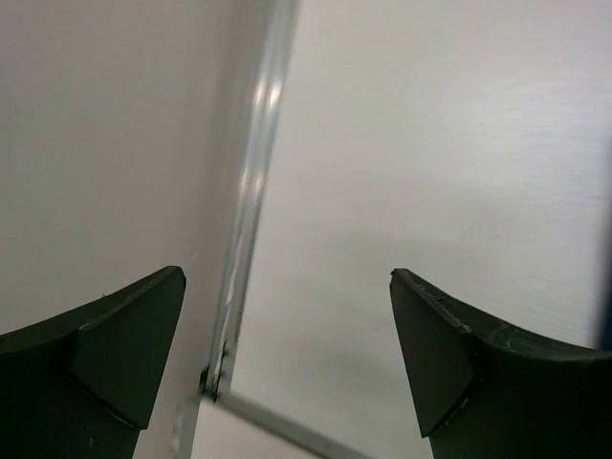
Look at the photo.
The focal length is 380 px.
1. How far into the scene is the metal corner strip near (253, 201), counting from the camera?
From the viewpoint of this photo, the metal corner strip near (253, 201) is 43.1cm away.
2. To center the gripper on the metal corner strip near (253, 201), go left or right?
Aligning the TCP with the metal corner strip near (253, 201) requires a shift to the left.
